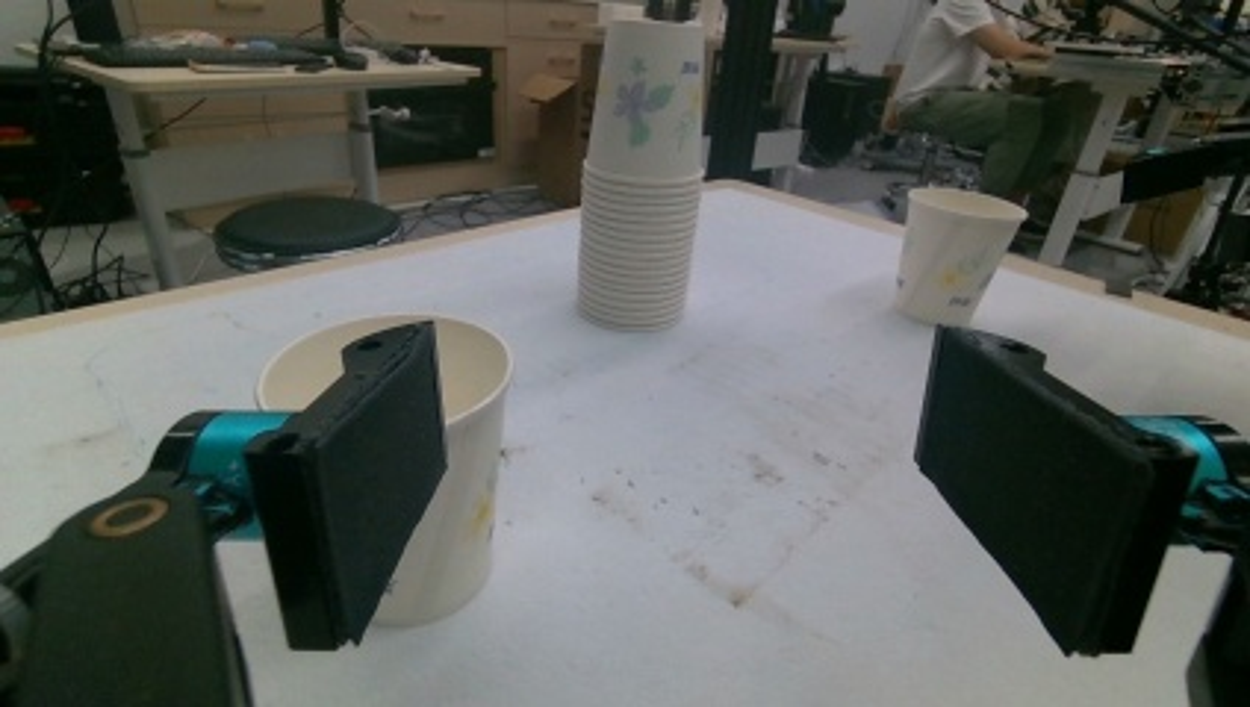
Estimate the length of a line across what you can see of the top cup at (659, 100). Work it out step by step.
Actual span ≈ 5.7 cm
Edges: (599, 98), (702, 102)
Span in the image = √((702 - 599)² + (102 - 98)²) = 103 px
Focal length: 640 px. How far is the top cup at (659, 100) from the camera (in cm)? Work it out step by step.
Distance from the camera = focal length × actual span / span in the image = 640 × 5.7 / 103 = 35.4 cm
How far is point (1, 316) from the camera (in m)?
1.279
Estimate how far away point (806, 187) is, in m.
3.248
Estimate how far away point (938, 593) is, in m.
0.232
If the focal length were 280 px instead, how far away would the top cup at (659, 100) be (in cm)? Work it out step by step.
Distance from the camera = focal length × actual span / span in the image = 280 × 5.7 / 103 = 15.5 cm
